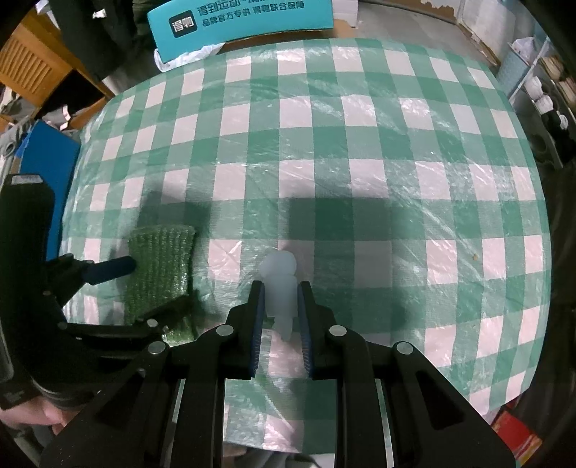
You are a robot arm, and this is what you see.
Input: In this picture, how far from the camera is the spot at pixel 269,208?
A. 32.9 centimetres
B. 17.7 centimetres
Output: B. 17.7 centimetres
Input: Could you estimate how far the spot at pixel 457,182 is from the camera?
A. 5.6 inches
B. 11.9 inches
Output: A. 5.6 inches
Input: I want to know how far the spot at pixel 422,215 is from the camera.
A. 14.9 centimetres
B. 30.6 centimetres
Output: A. 14.9 centimetres
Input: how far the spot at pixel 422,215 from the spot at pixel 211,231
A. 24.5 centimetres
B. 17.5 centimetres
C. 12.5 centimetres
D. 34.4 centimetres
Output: B. 17.5 centimetres
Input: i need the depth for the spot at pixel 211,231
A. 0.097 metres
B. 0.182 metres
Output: B. 0.182 metres
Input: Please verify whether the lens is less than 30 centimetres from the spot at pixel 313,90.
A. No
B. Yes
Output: B. Yes
